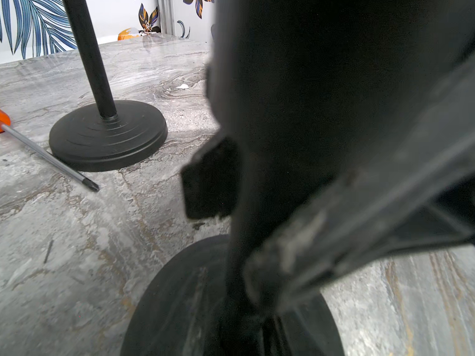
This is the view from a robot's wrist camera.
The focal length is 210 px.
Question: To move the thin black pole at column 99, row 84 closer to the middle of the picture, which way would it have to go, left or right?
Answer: Right

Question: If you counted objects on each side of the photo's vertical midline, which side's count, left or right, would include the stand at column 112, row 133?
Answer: Left

